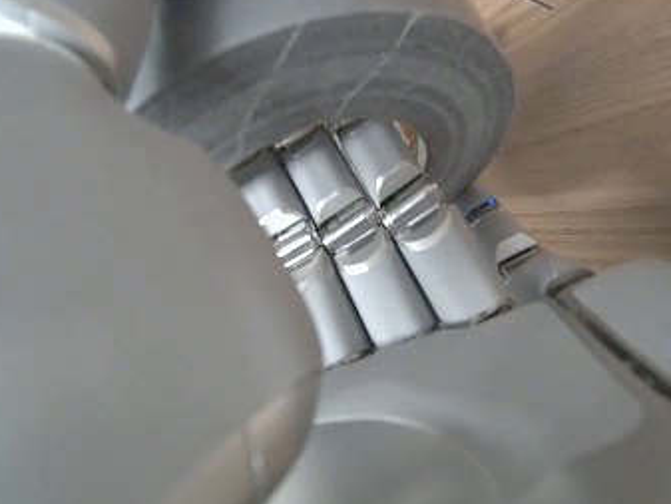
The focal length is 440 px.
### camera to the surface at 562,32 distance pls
24 cm

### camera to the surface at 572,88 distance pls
25 cm

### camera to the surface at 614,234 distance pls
27 cm

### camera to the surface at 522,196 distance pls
32 cm

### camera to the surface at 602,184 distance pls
26 cm

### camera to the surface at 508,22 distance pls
26 cm

